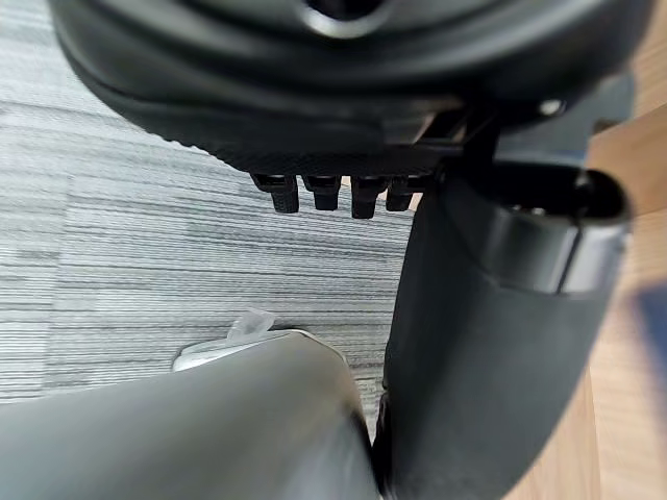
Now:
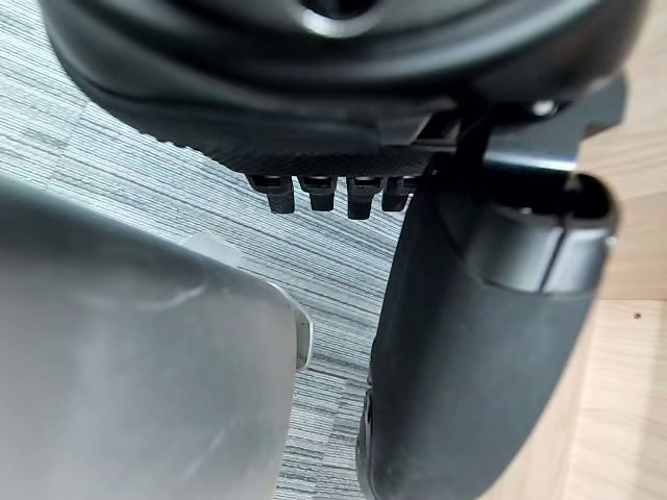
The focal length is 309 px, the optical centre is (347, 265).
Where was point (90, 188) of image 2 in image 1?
[93, 285]
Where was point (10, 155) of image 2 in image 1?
[11, 280]
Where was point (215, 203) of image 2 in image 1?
[209, 261]
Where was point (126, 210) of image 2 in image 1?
[133, 295]
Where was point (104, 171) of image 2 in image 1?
[101, 266]
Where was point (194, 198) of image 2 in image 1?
[189, 263]
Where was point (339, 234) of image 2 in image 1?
[327, 252]
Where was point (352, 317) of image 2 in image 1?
[362, 321]
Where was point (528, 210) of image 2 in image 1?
on the gripper
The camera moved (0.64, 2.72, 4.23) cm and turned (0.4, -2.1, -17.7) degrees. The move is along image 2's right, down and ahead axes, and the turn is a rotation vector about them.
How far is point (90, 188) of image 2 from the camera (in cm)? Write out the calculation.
Same point in image 1: (93, 285)
Lens distortion: small
Corrected for the turn = (93, 285) rotated by (-0.4, 2.1, 17.7) degrees = (117, 212)
Parallax in x = 117 - 90 = 27 px
Pixels from centre = 117 - 347 = -230 px
Depth = (focal length * move right - pixels from centre * move ahead) / parallax = (309 * 0.64 - (-230) * 4.23) / 27 = (197.76 - (-972.9)) / 27 = 1170.66 / 27 = 43.4 cm
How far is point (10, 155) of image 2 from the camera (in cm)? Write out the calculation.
Same point in image 1: (11, 280)
Lens distortion: too large to triangulate
Depth by eye: about 39.8 cm
